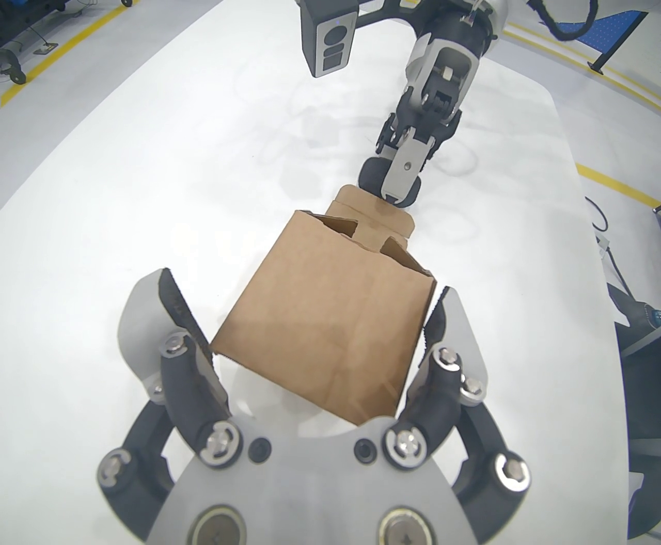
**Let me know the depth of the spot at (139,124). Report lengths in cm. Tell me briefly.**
24.2cm or so.

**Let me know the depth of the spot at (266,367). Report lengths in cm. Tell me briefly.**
9.9cm or so.

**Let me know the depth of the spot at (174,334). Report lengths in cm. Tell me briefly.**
8.3cm or so.

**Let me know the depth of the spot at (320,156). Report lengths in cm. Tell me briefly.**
25.8cm or so.

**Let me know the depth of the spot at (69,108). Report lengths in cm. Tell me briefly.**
105.5cm or so.

